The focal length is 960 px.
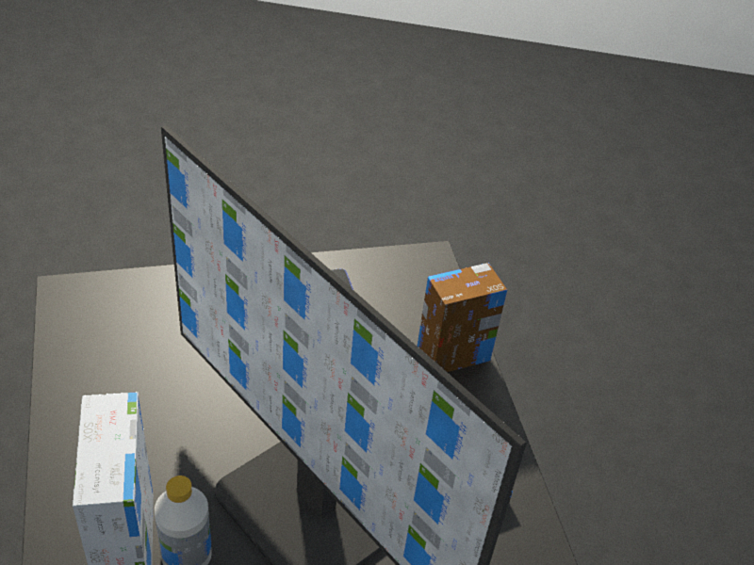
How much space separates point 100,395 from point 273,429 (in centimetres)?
23.4

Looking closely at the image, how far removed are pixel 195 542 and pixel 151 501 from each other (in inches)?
4.69

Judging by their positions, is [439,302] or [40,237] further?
[40,237]

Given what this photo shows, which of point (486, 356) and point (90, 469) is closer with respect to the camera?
point (90, 469)

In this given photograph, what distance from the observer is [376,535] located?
115.1cm

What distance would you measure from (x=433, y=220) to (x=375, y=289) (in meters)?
1.327

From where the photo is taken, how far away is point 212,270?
3.919 ft

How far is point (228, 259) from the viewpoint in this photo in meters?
1.143

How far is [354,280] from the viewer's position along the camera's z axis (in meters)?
1.645

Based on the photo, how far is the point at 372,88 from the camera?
135.22 inches

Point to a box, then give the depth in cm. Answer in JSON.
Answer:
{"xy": [113, 482], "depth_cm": 106.3}

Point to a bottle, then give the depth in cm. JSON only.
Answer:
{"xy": [183, 524], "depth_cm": 115.2}

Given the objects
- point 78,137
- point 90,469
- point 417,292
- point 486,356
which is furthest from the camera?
point 78,137

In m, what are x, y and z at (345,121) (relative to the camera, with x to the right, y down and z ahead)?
(-0.108, -0.548, 3.274)

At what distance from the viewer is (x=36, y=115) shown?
10.386 feet

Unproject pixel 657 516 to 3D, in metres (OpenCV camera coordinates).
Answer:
(0.650, 0.543, 2.227)

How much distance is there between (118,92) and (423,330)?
2.166 m

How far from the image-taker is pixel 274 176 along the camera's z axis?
3.029 metres

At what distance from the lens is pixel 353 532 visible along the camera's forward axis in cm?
128.1
